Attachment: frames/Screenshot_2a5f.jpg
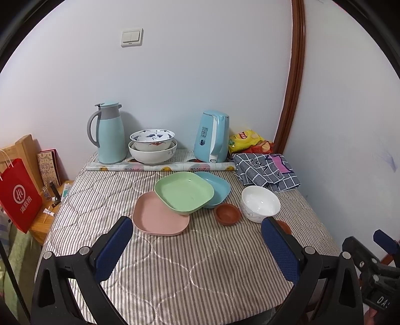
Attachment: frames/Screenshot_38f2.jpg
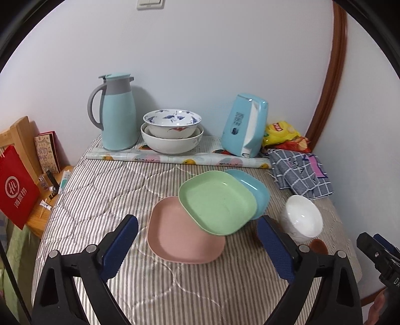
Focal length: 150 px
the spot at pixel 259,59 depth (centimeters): 41
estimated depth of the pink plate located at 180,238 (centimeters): 28
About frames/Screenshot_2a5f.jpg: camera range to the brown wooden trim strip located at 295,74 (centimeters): 56
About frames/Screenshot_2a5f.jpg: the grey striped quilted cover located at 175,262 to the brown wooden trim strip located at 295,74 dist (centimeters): 95
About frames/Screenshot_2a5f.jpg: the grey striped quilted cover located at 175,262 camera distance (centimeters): 29
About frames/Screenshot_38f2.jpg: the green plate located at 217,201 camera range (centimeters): 32
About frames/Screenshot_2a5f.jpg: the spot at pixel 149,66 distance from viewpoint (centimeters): 50
